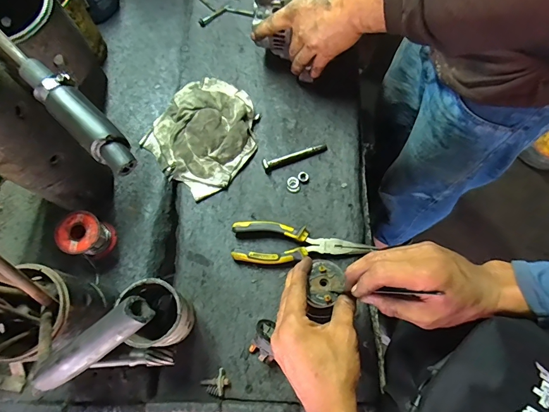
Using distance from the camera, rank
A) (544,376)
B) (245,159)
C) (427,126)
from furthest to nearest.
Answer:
1. (427,126)
2. (245,159)
3. (544,376)

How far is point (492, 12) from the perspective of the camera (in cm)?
33.1

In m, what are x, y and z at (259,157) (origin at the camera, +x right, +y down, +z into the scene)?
(-0.024, -0.074, 0.554)

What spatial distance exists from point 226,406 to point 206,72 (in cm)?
48.8

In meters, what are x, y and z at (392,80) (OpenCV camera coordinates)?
(0.298, -0.318, 0.910)

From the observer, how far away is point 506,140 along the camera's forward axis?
0.599 metres

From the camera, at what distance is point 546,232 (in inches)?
53.56

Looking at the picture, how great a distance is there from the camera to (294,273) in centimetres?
40.9

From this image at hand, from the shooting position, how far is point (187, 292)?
49.0 cm

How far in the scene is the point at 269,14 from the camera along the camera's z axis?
517 mm

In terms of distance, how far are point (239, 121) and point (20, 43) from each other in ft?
0.915

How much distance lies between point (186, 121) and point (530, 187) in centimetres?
149.1

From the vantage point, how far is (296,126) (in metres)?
0.569

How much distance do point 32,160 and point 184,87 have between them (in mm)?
262

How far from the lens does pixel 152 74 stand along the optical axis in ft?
1.908

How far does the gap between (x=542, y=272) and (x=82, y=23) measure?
0.654m

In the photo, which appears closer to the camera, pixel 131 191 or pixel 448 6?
pixel 448 6

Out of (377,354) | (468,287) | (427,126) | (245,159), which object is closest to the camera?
(468,287)

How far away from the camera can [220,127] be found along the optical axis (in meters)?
0.540

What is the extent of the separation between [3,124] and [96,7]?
367 millimetres

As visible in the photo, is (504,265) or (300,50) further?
(300,50)

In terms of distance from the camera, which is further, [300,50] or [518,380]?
[300,50]

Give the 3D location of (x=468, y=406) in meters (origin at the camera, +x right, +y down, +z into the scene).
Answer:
(0.159, 0.165, 0.295)
